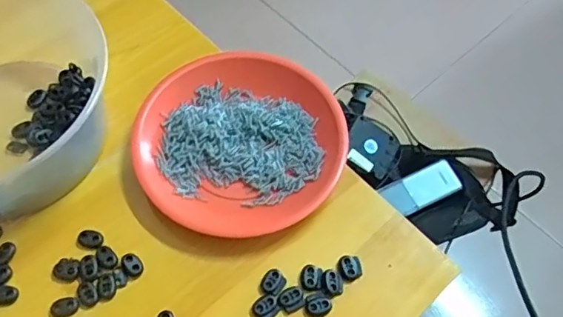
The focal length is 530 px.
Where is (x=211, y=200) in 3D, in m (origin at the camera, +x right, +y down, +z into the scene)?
(-0.064, 0.038, 0.482)

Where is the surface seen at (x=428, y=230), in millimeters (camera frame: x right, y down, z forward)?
(217, 107, 780)

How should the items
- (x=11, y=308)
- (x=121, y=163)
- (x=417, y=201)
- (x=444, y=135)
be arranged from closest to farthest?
(x=11, y=308), (x=121, y=163), (x=417, y=201), (x=444, y=135)

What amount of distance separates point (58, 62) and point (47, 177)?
0.486 ft

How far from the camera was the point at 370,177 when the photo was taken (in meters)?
0.778

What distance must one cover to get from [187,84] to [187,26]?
91 mm

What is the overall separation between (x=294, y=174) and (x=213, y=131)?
86mm

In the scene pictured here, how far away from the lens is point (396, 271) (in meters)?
0.462

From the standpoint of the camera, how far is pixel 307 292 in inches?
17.51

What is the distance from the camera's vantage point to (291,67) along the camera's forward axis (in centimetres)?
52.4

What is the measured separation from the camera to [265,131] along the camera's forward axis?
0.507 m

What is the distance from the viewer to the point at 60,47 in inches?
21.47

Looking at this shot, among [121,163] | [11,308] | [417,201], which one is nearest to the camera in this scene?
[11,308]

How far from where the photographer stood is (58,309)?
430 millimetres

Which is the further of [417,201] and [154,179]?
[417,201]

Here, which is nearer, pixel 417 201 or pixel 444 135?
pixel 417 201

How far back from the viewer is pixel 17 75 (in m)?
0.535

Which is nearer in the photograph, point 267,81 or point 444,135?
point 267,81

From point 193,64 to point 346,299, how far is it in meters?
0.267

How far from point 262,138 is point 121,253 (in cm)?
16.4

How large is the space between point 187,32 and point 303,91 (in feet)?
0.507

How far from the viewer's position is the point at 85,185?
487mm

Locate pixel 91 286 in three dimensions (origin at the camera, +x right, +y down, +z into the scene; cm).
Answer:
(-15.8, 10.7, 44.0)
